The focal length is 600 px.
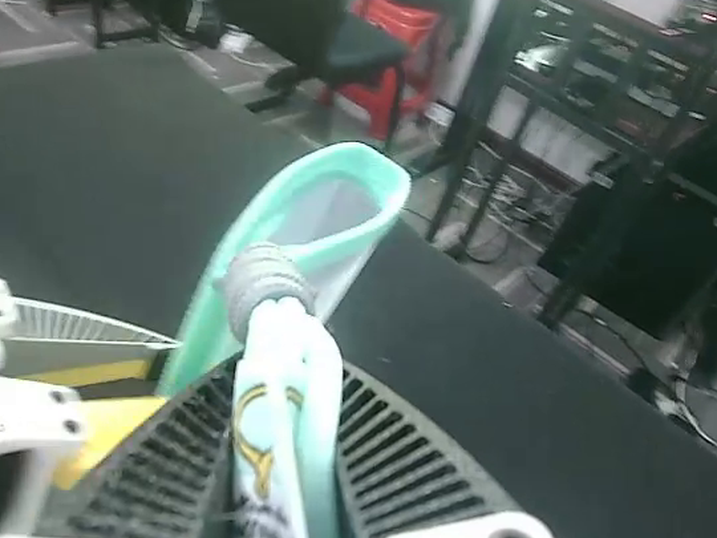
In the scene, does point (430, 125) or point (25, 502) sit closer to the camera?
point (25, 502)

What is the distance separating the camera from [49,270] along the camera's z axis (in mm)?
446

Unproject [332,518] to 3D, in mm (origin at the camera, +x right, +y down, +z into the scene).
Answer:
(-4, 39, 94)

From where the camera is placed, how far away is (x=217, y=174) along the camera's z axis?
0.590m

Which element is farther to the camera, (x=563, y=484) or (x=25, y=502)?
(x=563, y=484)

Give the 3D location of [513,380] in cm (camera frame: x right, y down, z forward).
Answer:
(12.3, 8.9, 49.0)

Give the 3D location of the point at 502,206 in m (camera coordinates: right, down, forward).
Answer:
(0.487, -0.212, 2.077)

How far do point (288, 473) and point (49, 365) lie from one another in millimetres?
131

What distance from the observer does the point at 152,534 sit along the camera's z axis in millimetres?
80

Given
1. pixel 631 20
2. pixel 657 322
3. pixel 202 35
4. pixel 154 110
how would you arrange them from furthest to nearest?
pixel 202 35
pixel 657 322
pixel 631 20
pixel 154 110

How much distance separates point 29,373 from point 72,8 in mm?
2479

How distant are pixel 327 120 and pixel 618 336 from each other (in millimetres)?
1177

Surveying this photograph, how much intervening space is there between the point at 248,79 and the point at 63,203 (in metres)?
1.822

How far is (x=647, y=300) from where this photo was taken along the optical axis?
158.4 centimetres

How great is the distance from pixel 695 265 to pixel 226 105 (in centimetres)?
125.0

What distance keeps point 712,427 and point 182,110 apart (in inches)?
60.67

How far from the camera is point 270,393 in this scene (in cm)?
9.5

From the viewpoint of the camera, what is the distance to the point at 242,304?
0.112 meters

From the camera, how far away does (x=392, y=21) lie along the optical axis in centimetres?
190.7

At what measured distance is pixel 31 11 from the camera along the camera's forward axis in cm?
212.7

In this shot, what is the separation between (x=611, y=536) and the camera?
41.1 centimetres

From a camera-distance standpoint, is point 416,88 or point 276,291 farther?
point 416,88

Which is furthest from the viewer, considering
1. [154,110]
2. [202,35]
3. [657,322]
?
[202,35]
